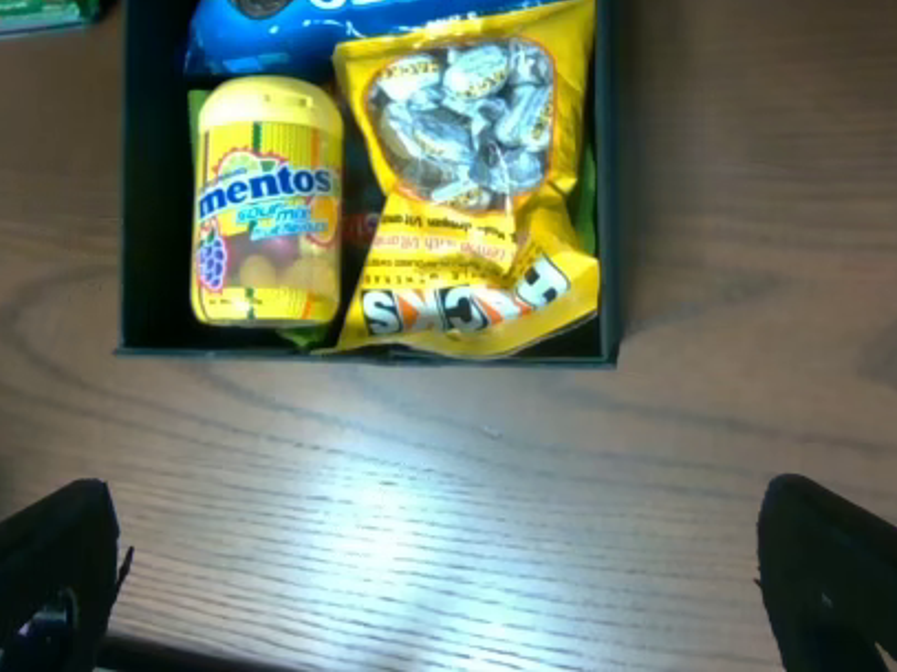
I'm wondering whether the small yellow canister is less wide than 3.7 inches. Format: JSON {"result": true}
Quick one: depth of the small yellow canister? [inches] No need to be exact. Format: JSON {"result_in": 10}
Whats the length of the small yellow canister
[inches] No need to be exact. Format: JSON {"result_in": 4}
So how far is the small yellow canister at x=265, y=285 from the yellow snack packet at x=466, y=89? [inches] No need to be exact. Format: JSON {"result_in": 4}
